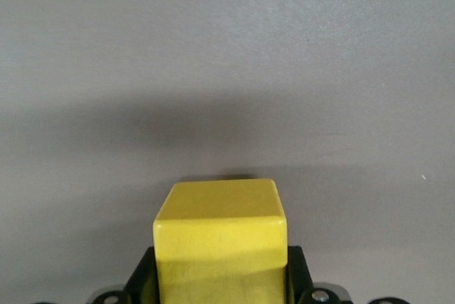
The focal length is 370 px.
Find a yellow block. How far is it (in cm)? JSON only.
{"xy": [220, 229], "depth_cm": 13.3}
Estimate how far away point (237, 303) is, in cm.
13.7
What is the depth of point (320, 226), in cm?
20.5
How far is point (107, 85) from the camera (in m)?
0.19
